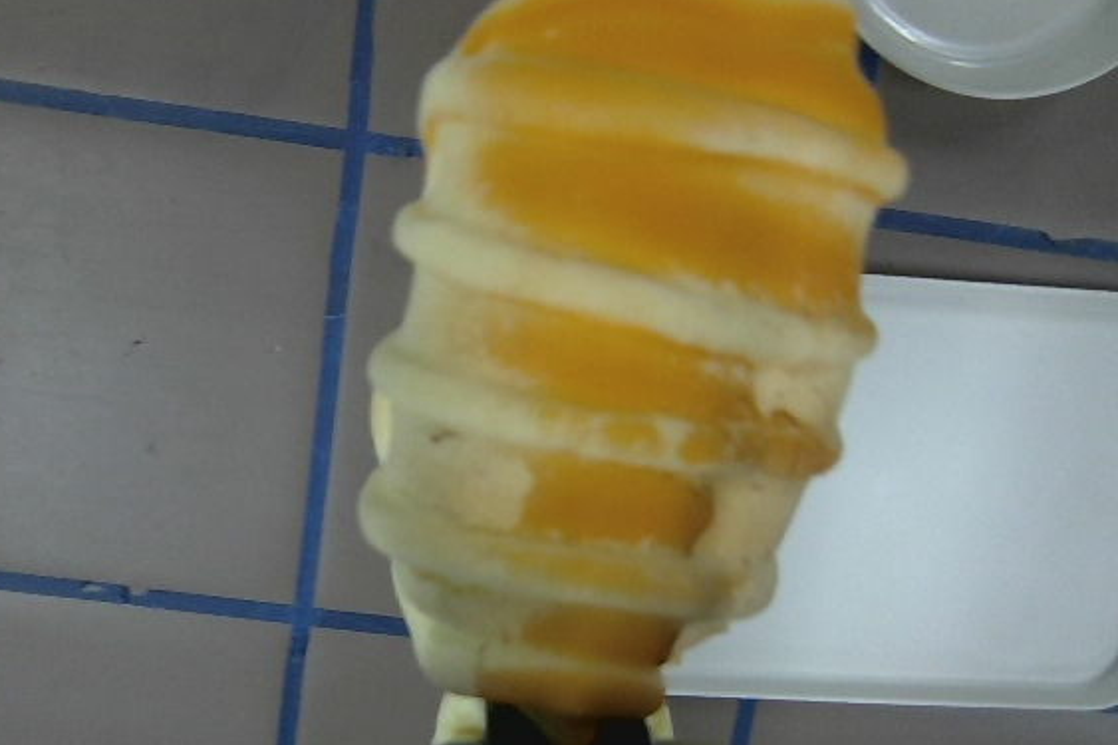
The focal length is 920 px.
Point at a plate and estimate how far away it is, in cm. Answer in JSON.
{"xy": [948, 563], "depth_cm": 48.2}
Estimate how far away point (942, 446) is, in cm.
47.2
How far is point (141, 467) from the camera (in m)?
0.458
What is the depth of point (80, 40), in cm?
42.5
